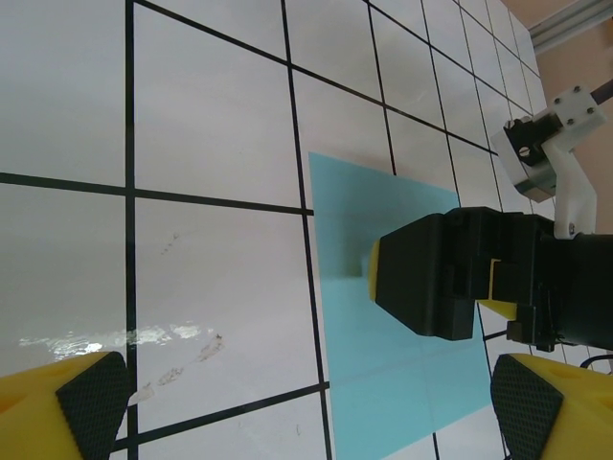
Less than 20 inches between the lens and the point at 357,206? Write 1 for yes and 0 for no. 1
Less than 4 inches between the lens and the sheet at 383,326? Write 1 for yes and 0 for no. 0
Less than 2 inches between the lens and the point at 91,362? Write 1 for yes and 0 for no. 0
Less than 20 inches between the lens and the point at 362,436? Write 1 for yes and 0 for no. 1
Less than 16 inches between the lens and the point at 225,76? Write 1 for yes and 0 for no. 1
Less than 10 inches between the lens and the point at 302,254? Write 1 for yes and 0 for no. 1
